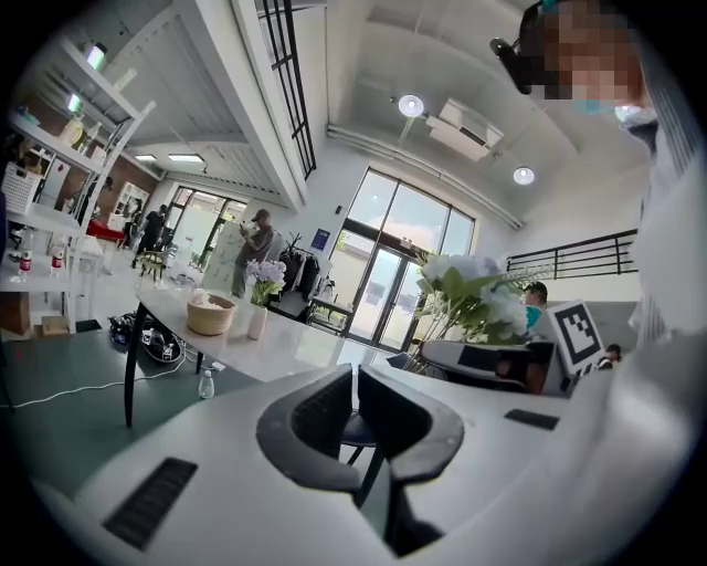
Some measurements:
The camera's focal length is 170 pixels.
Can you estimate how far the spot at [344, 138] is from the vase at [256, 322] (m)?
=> Straight line: 4.98 m.
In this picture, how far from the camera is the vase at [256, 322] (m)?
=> The camera is 0.58 m from the vase at [256, 322].
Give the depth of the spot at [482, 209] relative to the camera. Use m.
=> 4.12 m, roughly.
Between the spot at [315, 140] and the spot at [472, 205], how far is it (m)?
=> Estimated: 4.61 m.
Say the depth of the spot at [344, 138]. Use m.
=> The spot at [344, 138] sits about 3.61 m away.
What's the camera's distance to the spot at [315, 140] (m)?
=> It's 3.21 m away.
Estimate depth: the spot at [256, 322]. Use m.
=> 0.58 m.
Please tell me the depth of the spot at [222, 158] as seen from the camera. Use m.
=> Its depth is about 2.44 m.
